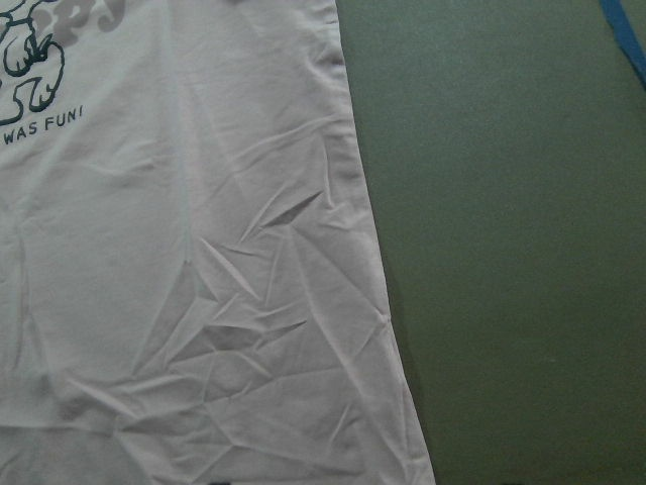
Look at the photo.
3D distance between point (191, 51) and point (482, 298): 24.6cm
3D distance between point (200, 384) and point (322, 59): 20.9cm
3D distance between point (92, 113) and point (365, 312): 23.2cm
depth to point (482, 298): 23.9cm
far object point (92, 113) vs point (510, 357): Point (92, 113)
closer to camera (point (200, 384) vs point (191, 51)): Point (200, 384)
